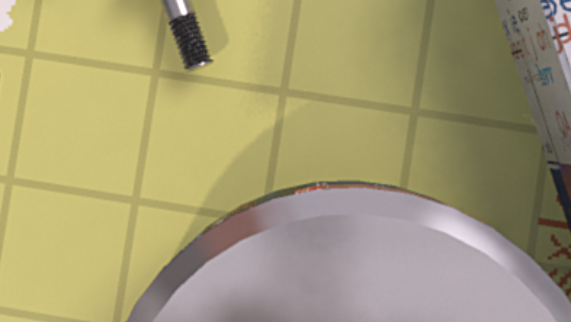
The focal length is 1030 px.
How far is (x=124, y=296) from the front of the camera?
203mm

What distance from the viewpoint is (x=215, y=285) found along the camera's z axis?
0.550 ft

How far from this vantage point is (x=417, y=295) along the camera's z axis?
0.17 m

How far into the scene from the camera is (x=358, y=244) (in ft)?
0.55

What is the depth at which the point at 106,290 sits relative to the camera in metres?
0.20

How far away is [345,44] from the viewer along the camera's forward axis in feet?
0.66
